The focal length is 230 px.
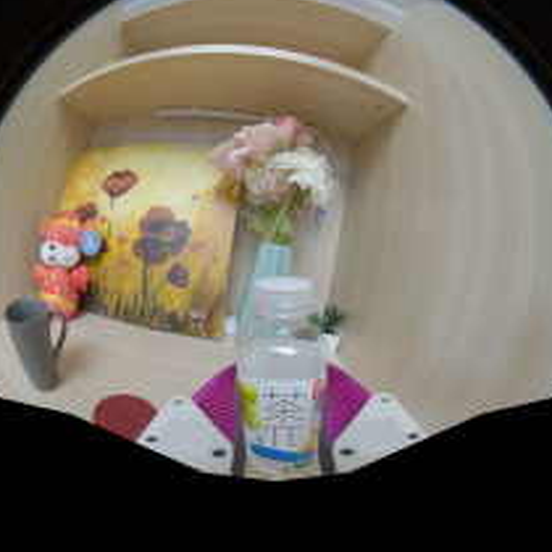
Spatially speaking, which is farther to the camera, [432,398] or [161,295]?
[161,295]

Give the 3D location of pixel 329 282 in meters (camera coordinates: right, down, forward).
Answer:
(0.133, 0.016, 0.559)

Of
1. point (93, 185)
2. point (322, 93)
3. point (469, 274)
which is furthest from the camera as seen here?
point (93, 185)

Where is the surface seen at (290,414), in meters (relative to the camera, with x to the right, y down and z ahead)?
(0.008, 0.074, 0.107)

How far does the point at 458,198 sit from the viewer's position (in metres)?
0.184

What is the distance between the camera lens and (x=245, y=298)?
0.384 metres

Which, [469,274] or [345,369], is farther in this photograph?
[345,369]

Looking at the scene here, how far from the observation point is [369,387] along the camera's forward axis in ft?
1.032

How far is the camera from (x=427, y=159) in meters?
0.234

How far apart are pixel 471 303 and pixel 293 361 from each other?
193 mm

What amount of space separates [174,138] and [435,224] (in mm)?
561

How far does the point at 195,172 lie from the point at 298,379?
45.1 centimetres

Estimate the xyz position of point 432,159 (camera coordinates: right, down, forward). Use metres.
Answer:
(0.211, -0.157, 0.224)

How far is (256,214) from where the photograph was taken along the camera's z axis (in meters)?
0.493

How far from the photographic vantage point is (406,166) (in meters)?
0.285

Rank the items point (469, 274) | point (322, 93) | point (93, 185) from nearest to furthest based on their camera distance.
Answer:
point (469, 274), point (322, 93), point (93, 185)

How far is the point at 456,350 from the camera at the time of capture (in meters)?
0.170

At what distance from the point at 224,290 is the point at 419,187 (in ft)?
1.229

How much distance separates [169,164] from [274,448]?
514 mm

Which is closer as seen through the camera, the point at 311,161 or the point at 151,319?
the point at 311,161

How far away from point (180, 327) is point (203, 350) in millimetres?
72

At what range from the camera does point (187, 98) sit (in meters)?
0.361

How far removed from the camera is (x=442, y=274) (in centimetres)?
21.1
